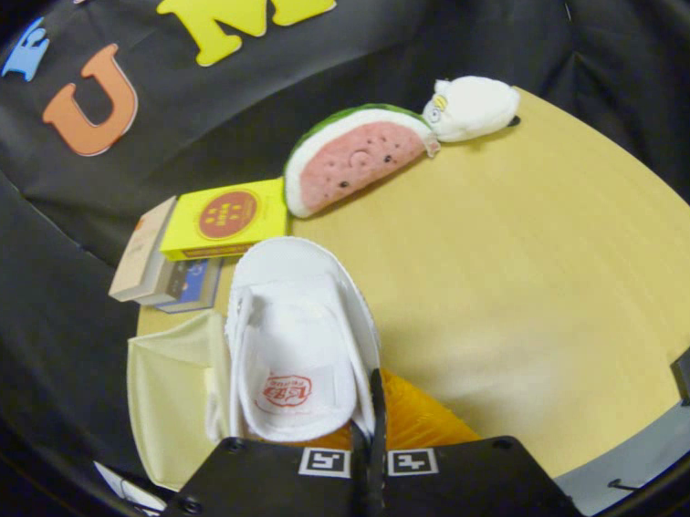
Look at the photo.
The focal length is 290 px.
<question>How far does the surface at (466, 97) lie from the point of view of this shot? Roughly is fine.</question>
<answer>0.42m</answer>
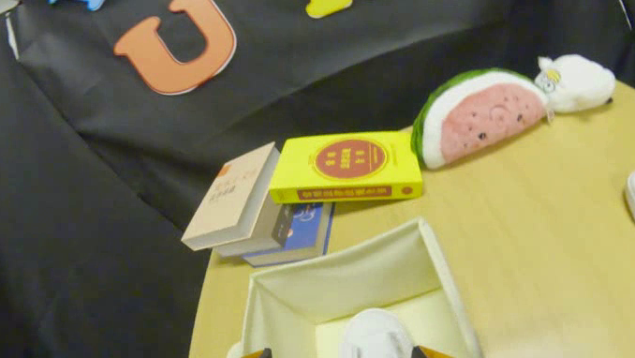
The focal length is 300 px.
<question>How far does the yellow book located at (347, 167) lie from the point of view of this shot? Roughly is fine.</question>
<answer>0.53m</answer>
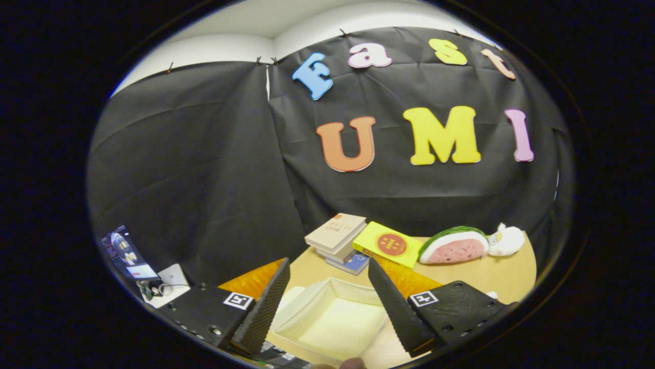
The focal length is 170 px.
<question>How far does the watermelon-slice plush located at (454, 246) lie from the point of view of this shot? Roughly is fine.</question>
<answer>0.43m</answer>
